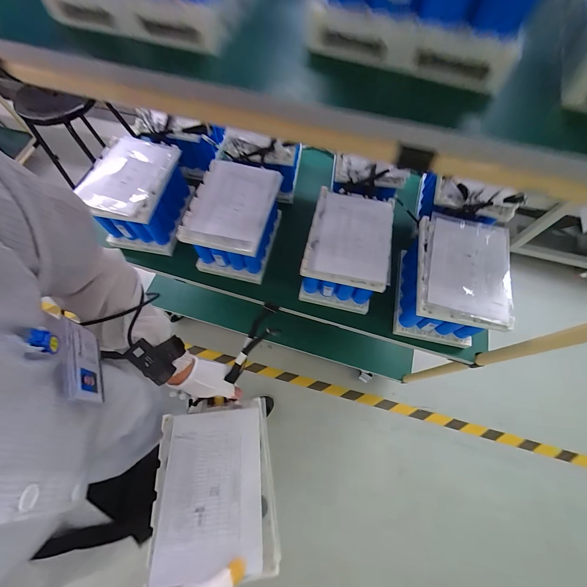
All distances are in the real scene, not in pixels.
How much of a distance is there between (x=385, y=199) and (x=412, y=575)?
1.392 m

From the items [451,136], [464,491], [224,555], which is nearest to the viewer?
[451,136]

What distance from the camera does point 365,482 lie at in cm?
125.3

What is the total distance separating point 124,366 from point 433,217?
0.725m

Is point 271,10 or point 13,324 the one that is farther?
point 271,10

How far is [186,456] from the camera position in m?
0.436

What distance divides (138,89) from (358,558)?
5.135 feet

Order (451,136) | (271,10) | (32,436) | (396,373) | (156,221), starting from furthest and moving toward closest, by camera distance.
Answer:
(396,373) → (156,221) → (271,10) → (32,436) → (451,136)

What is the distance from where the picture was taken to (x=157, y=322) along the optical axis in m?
0.425

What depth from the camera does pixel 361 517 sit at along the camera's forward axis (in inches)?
46.28

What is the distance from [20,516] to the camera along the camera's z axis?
22.1cm

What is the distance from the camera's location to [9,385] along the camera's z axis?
0.215m

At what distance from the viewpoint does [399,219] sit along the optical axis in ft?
2.491

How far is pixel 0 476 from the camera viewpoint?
0.206 metres

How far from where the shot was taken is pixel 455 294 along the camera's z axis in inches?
20.99

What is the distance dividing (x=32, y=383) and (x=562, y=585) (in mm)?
1725

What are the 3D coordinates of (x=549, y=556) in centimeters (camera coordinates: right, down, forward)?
(98.6, 101.3, 102.9)

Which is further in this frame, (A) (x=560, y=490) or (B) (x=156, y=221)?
(A) (x=560, y=490)

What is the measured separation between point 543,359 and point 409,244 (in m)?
1.154

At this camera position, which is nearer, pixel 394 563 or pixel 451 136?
pixel 451 136

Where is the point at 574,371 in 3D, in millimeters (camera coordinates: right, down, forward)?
(1319, 364, 1250)

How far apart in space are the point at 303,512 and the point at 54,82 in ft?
5.032

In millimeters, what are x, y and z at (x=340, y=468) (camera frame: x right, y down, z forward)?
(229, 848, 1289)
